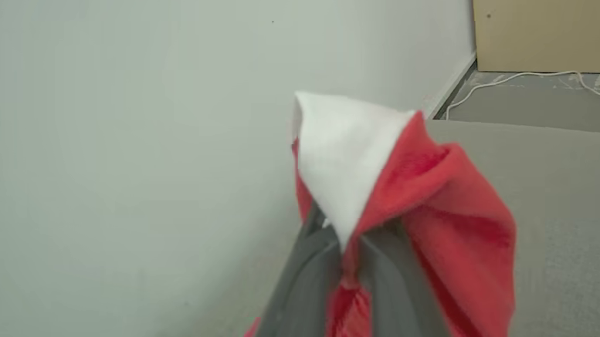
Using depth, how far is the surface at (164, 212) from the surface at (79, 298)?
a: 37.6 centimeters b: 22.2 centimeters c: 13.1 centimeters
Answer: c
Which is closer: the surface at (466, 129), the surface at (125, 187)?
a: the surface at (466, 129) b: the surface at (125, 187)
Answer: b
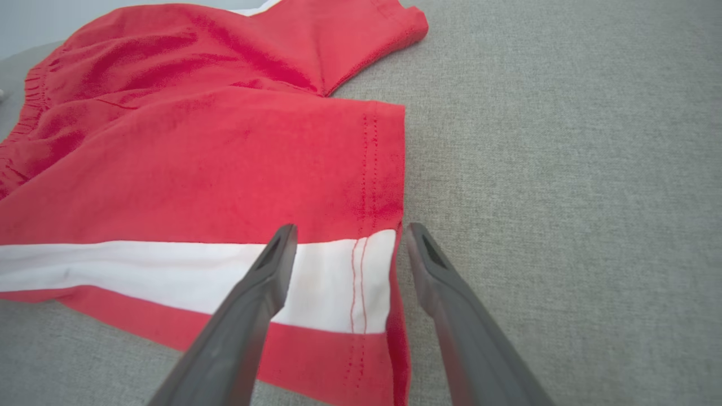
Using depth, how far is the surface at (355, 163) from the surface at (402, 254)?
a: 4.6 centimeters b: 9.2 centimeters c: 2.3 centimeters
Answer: a
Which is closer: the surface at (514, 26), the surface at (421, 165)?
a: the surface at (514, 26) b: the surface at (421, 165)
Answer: b
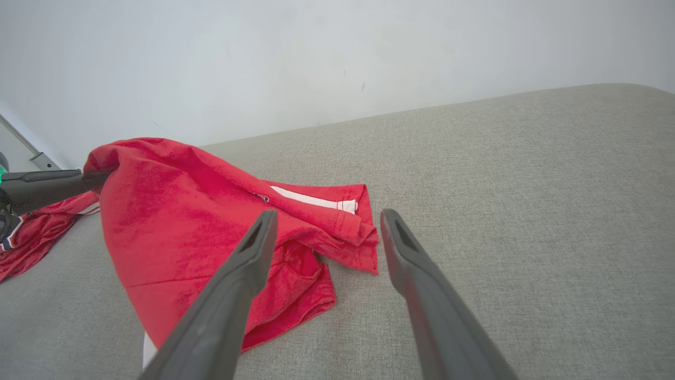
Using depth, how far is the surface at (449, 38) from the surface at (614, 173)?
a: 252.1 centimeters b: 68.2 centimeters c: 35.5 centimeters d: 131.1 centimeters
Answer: c
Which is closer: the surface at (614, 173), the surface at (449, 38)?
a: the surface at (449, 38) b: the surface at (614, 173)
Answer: b
